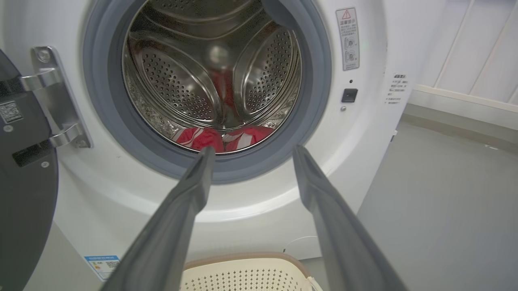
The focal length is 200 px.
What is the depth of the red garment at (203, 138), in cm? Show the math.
Actual size ≈ 13.4 cm
Opposite edges: (174, 135), (222, 141)
Size in the image = √((222 - 174)² + (141 - 135)²) = 48 px
Depth = focal length · actual size / size in the image = 200 · 13.4 / 48 = 55.8 cm
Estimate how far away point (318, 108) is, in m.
0.33
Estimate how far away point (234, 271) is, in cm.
43.9
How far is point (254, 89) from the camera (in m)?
0.71
